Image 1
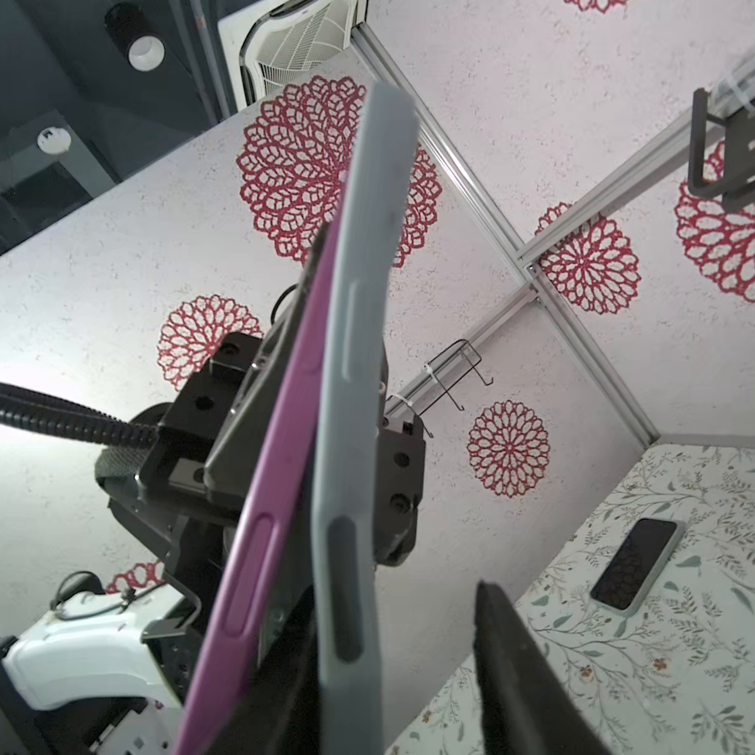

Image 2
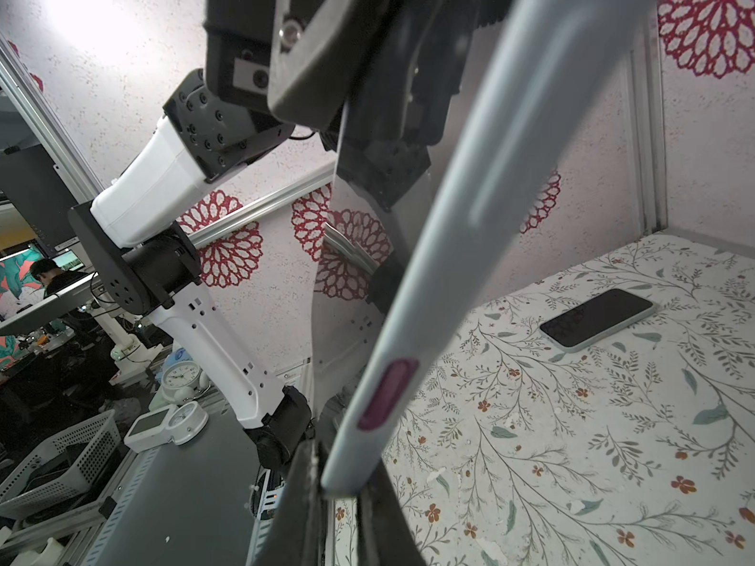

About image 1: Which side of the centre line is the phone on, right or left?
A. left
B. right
B
